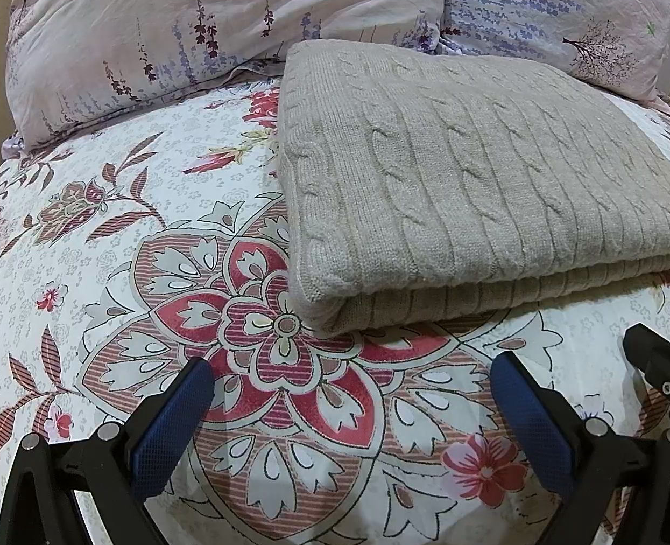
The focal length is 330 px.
<question>I'd like the distance from the camera to the floral bedspread at (101, 259).</question>
<answer>Somewhere near 0.152 metres.</answer>
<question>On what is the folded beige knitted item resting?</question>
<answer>On the bed</answer>
<question>Can you tell how far the point at (205, 71) is from the camera?</question>
<answer>Roughly 0.250 metres.</answer>
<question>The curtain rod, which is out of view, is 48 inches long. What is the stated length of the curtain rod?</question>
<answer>The stated length of the curtain rod is 48 inches.</answer>
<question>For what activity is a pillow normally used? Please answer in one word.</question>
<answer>Sleeping</answer>
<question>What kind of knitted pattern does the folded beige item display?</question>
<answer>It displays a cable-knit pattern.</answer>
